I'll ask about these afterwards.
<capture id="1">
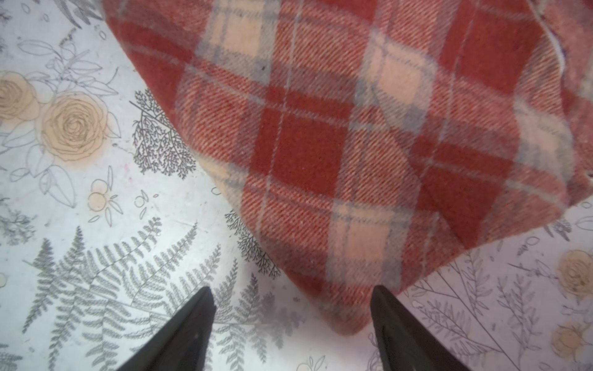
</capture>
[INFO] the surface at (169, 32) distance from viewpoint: 10.9 cm
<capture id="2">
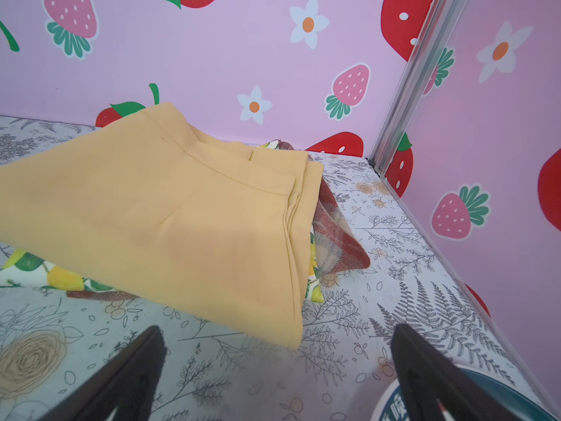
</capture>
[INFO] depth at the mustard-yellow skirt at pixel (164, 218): 18.1 cm
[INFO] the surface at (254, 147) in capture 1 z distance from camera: 10.7 cm
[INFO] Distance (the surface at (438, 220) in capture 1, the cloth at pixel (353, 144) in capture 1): 6.0 cm
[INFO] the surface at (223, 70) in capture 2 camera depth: 39.4 cm
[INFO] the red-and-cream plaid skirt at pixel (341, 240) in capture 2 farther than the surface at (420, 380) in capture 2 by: 17.7 cm
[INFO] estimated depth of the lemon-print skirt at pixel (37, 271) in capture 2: 15.5 cm
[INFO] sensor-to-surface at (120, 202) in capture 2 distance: 17.4 cm
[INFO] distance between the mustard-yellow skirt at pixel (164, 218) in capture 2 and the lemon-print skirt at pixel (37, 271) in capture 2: 8.3 cm
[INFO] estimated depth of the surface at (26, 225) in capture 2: 14.3 cm
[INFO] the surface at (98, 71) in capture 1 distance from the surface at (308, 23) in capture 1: 12.7 cm
